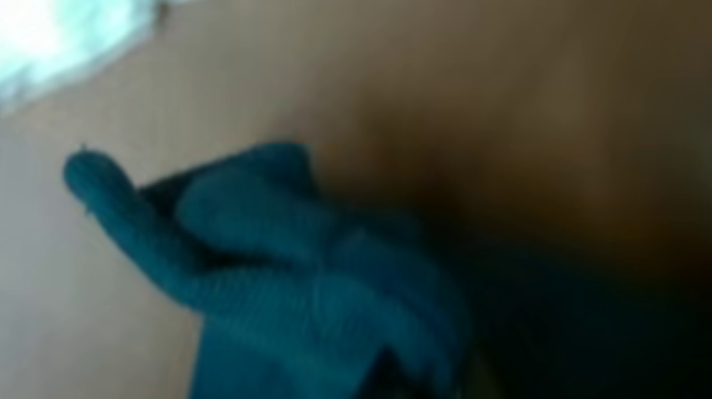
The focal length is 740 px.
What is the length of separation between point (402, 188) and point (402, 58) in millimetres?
37

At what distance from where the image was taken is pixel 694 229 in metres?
0.207

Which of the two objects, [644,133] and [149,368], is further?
[149,368]

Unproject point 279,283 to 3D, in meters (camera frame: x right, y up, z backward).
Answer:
(-0.009, -0.010, -0.096)

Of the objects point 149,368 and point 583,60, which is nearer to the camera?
point 583,60

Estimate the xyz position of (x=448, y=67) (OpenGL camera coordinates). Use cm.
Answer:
(2.5, 3.6, -19.8)

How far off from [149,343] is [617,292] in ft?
0.458

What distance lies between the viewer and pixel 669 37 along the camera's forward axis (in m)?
0.189

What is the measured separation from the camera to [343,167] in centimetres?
21.1

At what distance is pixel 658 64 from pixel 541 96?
0.033 m

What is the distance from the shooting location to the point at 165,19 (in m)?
0.202

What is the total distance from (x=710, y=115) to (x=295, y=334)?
0.492 feet

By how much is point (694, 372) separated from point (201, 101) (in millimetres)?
161

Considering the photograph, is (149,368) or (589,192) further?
(149,368)

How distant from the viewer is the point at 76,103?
0.213 meters

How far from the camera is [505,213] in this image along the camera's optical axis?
0.211 meters

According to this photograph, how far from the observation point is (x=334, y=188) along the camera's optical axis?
0.700 ft

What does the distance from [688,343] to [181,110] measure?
0.522 feet

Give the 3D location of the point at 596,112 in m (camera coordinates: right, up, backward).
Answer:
(0.067, 0.024, -0.198)

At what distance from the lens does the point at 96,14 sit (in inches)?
7.74

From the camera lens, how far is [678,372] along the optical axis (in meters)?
0.211
